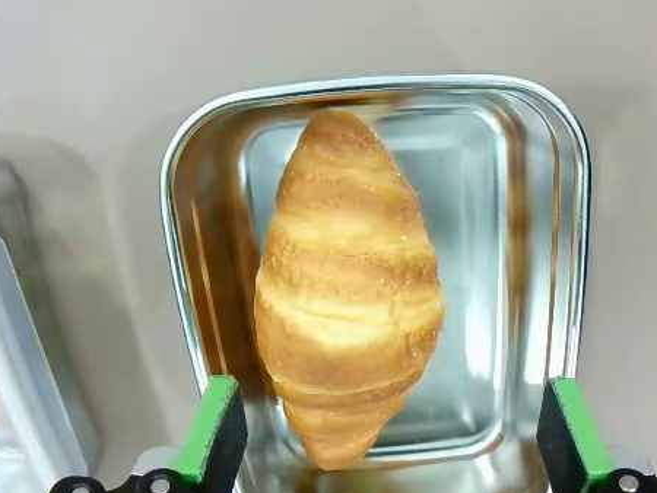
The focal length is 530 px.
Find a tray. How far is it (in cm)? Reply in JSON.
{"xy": [491, 148], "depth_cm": 19.6}
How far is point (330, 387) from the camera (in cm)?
17.8
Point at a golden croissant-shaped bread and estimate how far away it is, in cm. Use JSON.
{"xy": [348, 286], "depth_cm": 16.6}
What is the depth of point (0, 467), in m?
0.225
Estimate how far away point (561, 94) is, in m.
0.196
